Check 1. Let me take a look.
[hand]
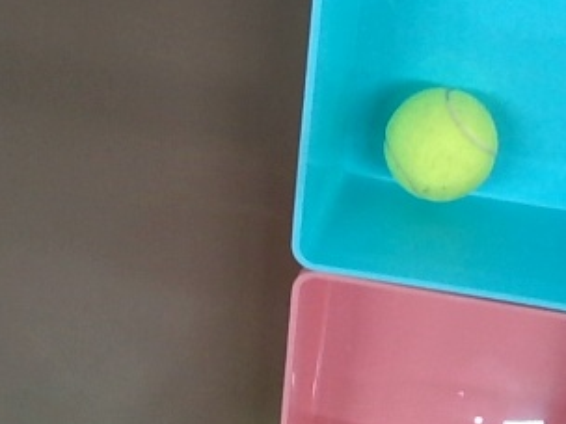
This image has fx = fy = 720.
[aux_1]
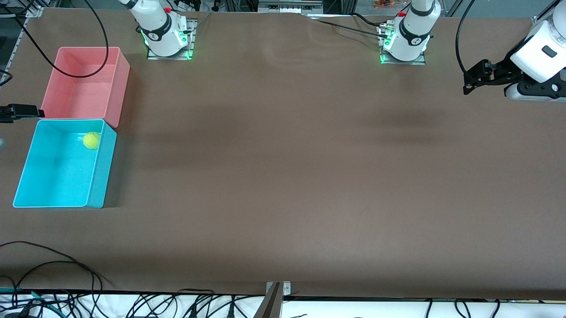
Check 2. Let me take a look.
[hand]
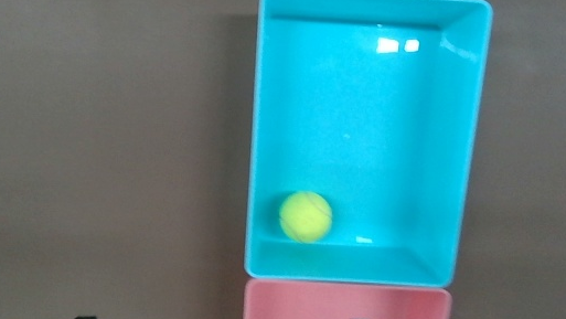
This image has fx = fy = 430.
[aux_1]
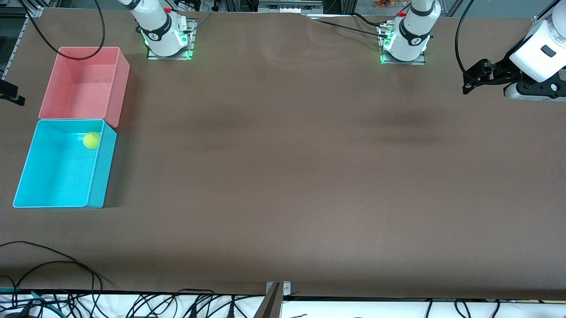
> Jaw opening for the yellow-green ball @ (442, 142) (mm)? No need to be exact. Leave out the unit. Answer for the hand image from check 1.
64
